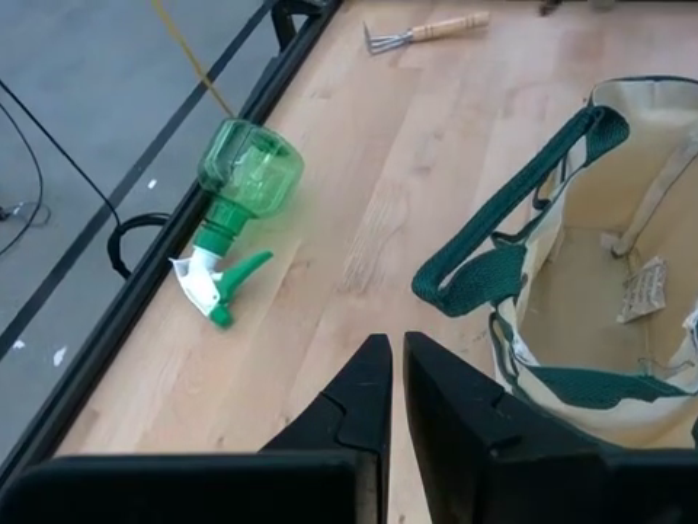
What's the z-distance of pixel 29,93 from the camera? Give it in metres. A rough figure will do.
2.39 metres
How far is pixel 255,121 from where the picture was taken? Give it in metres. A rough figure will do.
0.53 metres
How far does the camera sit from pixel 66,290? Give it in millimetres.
1585 millimetres
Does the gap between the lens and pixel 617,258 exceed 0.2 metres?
yes
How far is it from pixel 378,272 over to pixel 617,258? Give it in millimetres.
187 millimetres
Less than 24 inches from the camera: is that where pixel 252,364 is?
yes
